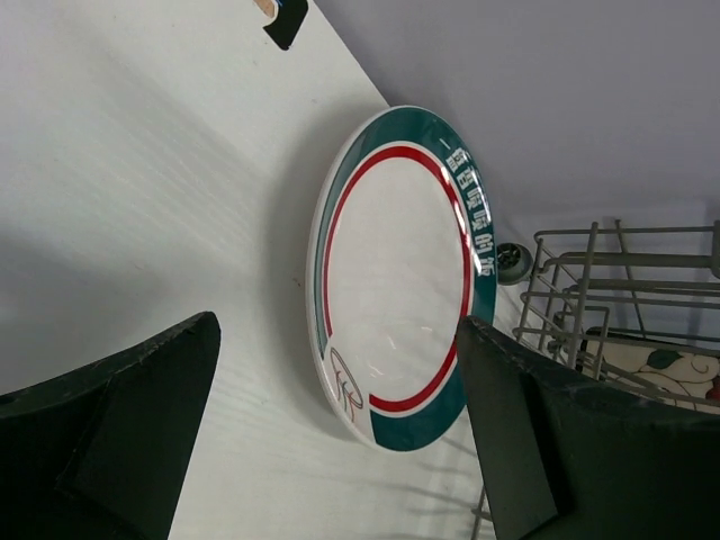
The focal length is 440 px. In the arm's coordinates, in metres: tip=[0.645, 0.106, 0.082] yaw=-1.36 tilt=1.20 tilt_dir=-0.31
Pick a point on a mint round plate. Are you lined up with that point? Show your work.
Mint round plate: at (401, 258)
Spot straight below the gripper: (233, 318)
Gap right in the image ≈ 0.121 m
Gap up in the image ≈ 0.034 m
Image right, in the arm's axes = (cos(yaw), sin(yaw)) = (cos(-1.36), sin(-1.36)) = (0.209, -0.978)
Image up, in the arm's axes = (-sin(yaw), cos(yaw)) = (0.978, 0.209)
Move = gap right · image right + gap up · image up = 0.121 · (0.209, -0.978) + 0.034 · (0.978, 0.209) = (0.059, -0.111) m
New position = tip + move = (0.645, 0.106) + (0.059, -0.111) = (0.704, -0.005) m
Length of the move = √(0.059² + (-0.111)²) = 0.126 m
Lined up (within 0.02 m)? 0.126 ≥ 0.02, so no
